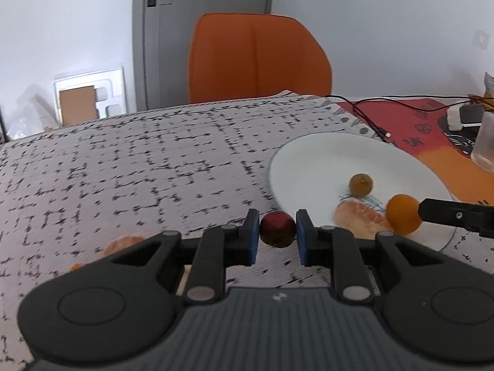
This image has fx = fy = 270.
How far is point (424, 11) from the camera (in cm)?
69.6
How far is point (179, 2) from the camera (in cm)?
120.9
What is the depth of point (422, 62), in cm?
76.5
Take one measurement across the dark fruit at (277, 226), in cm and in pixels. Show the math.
Real span ≈ 1.9 cm
Opposite edges: (277, 211), (277, 247)
Span in the image = 247 - 211 = 36 px
